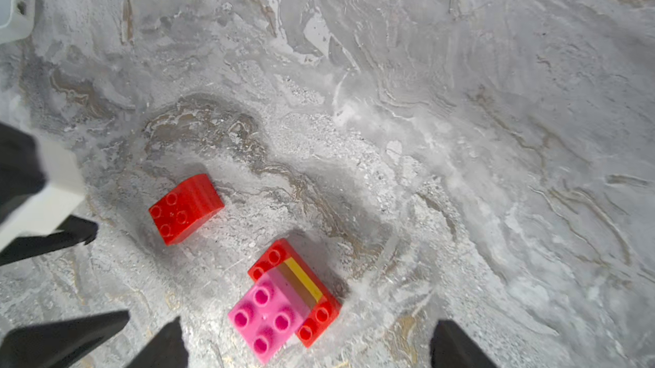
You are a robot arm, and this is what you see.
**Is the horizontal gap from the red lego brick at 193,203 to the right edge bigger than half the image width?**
Yes.

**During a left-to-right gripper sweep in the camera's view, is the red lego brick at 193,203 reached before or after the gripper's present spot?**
Before.

